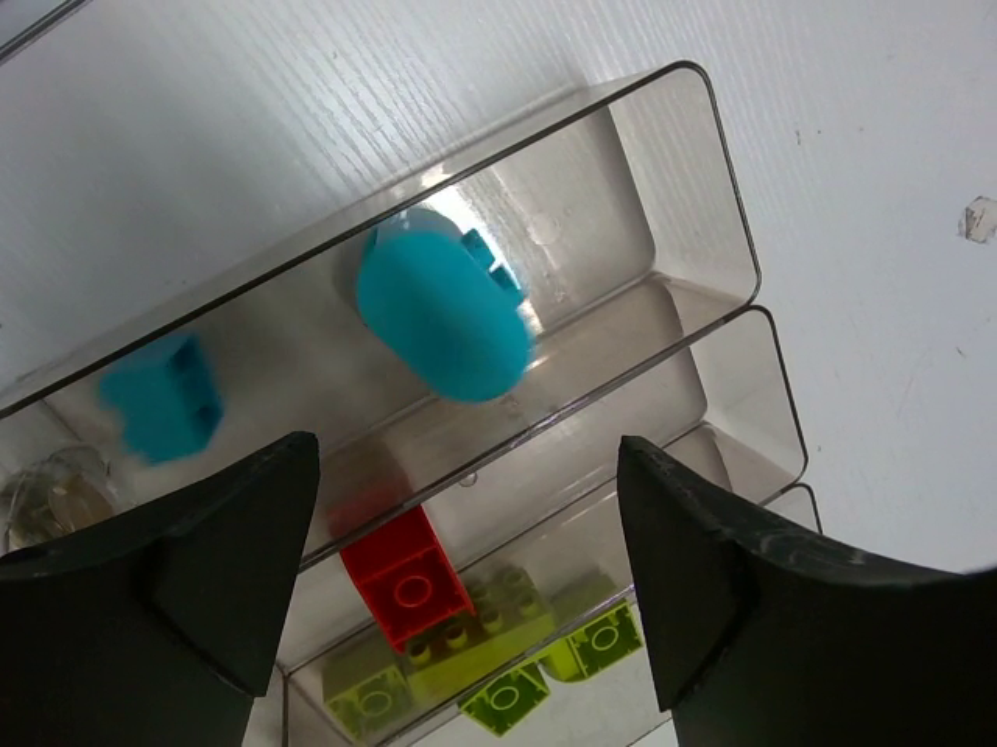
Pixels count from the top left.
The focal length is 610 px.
If you pan a magnifier upward starting at the photo's bottom edge, which of the lime green brick at (365, 688) or the red lego at (399, 568) does it pass over first?
Options: the lime green brick | the red lego
the lime green brick
Once the picture is rotated 180 degrees, which would have the larger top-origin y pixel value, the lime green brick at (365, 688) or the red lego at (399, 568)?
Options: the lime green brick | the red lego
the red lego
